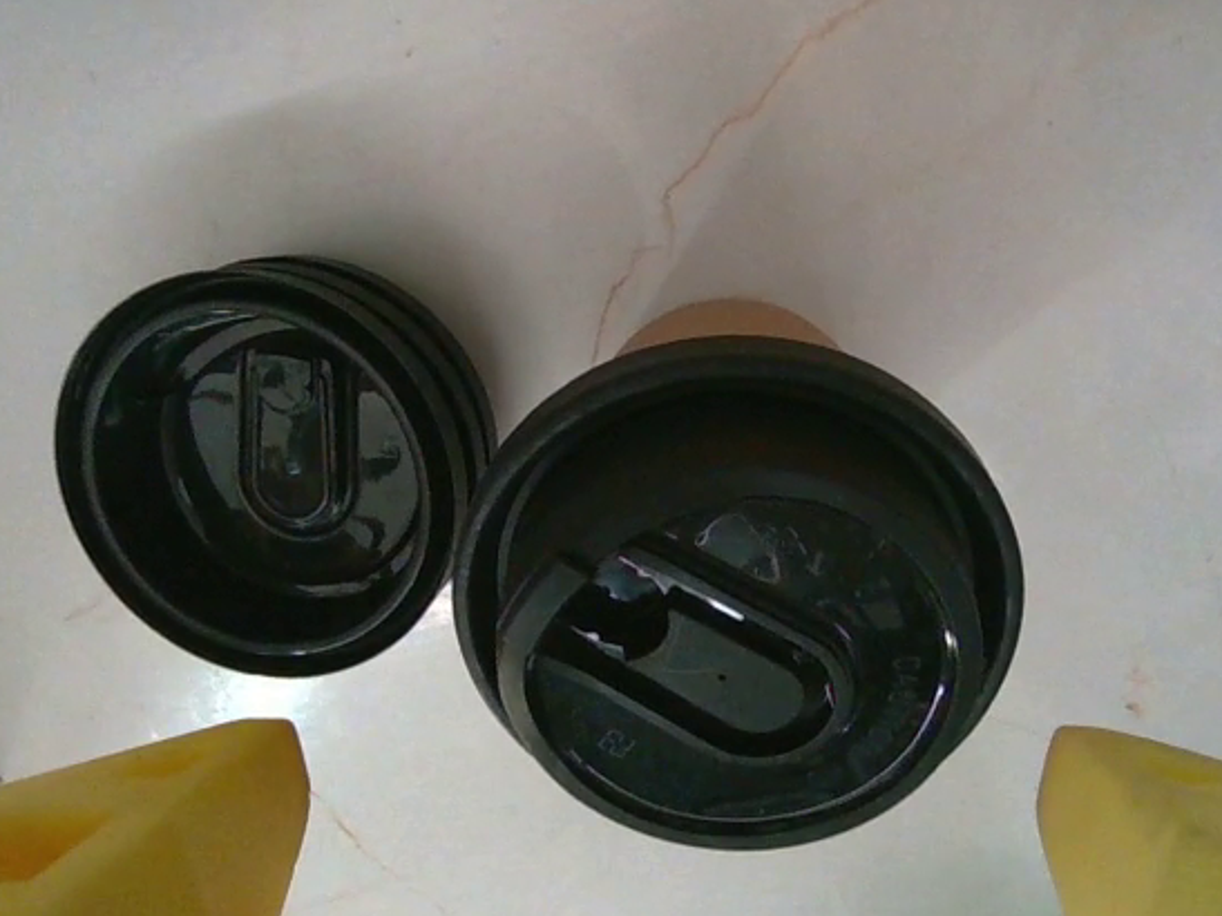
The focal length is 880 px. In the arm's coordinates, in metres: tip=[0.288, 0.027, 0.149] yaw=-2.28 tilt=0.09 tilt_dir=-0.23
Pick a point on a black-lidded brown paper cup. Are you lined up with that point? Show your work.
Black-lidded brown paper cup: at (736, 586)
Going straight down, the gripper lands at: (683, 617)
Error right in the image ≈ 0.007 m
Error up in the image ≈ 0.004 m
Image right, in the arm's axes = (cos(yaw), sin(yaw)) = (cos(-2.28), sin(-2.28)) = (-0.651, -0.759)
Image up, in the arm's axes = (-sin(yaw), cos(yaw)) = (0.759, -0.651)
Move = error right × image right + error up × image up = 0.007 × (-0.651, -0.759) + 0.004 × (0.759, -0.651) = (-0.002, -0.008) m
Target = tip + move = (0.288, 0.027) + (-0.002, -0.008) = (0.286, 0.019) m
Distance to move = √((-0.002)² + (-0.008)²) = 0.008 m
Lined up (within 0.02 m)? 0.008 < 0.02, so yes
